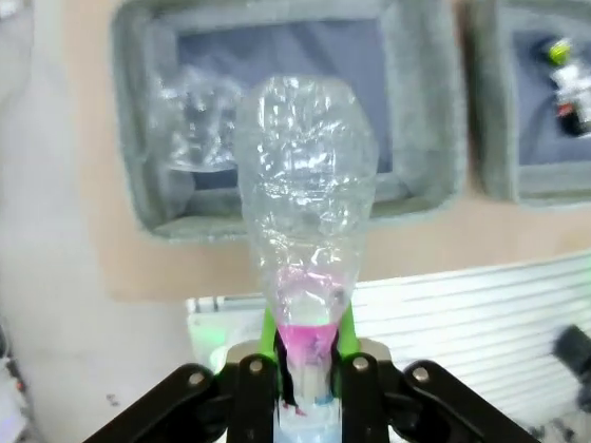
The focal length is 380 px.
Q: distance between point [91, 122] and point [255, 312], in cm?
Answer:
36.1 cm
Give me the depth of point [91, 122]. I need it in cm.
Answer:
36.6 cm
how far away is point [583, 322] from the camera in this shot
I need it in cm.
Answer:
62.3 cm
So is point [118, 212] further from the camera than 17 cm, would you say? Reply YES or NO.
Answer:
YES
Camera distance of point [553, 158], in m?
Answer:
0.382 m
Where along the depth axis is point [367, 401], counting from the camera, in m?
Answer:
0.091 m
